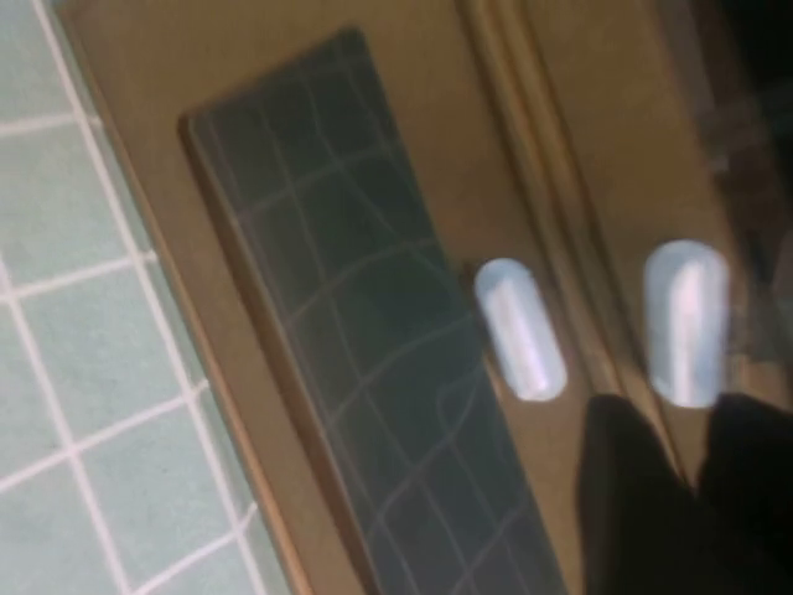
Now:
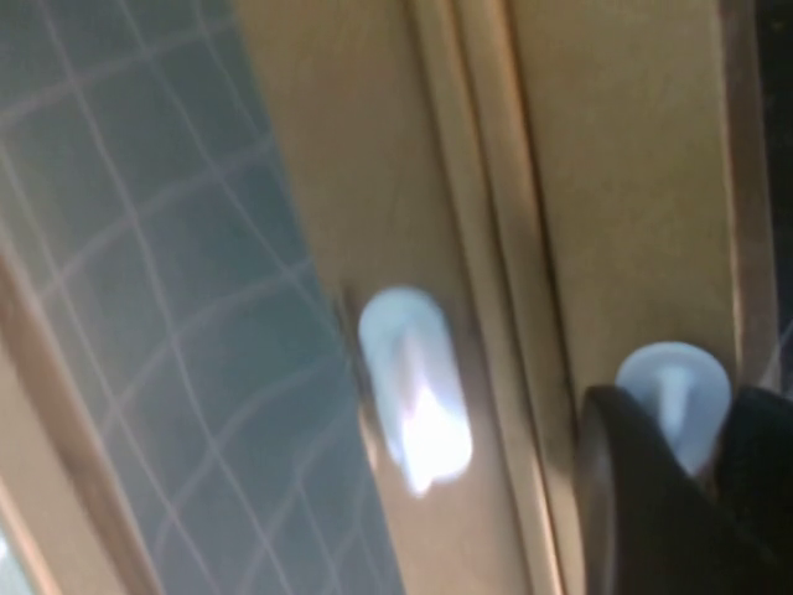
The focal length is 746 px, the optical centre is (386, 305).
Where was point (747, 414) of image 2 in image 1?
on the gripper
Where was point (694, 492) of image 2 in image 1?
on the gripper
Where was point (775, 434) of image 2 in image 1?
on the gripper
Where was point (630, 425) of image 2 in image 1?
on the gripper
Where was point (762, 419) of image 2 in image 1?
on the gripper
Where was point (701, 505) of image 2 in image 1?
on the gripper
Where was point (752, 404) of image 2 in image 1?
on the gripper
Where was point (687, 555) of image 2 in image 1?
on the gripper
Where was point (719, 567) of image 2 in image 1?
on the gripper
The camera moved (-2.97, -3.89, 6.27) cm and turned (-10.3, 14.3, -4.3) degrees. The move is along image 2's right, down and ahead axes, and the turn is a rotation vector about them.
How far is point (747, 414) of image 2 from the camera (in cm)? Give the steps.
Match in image 1: it moves with the camera, so can't triangulate
Depth by eye ≈ 10.5 cm
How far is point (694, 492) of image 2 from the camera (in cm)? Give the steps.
Match in image 1: it moves with the camera, so can't triangulate
Depth by eye ≈ 8.2 cm
